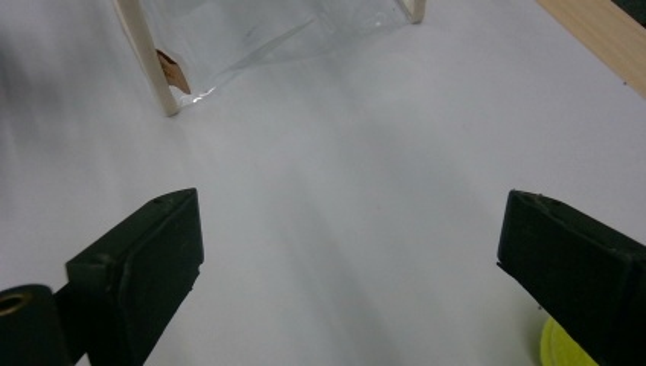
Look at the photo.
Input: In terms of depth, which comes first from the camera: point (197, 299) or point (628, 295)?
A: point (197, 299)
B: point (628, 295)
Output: B: point (628, 295)
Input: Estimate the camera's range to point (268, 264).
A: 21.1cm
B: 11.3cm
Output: A: 21.1cm
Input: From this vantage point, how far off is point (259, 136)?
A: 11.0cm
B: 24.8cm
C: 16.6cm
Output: B: 24.8cm
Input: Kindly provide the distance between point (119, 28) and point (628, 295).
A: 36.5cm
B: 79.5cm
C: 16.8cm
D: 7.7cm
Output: A: 36.5cm
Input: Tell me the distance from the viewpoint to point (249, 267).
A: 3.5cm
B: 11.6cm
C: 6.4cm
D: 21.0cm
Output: D: 21.0cm
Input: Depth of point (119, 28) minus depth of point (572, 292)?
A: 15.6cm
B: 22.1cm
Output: B: 22.1cm
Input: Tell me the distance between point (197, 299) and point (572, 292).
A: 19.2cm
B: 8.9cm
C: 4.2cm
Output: A: 19.2cm
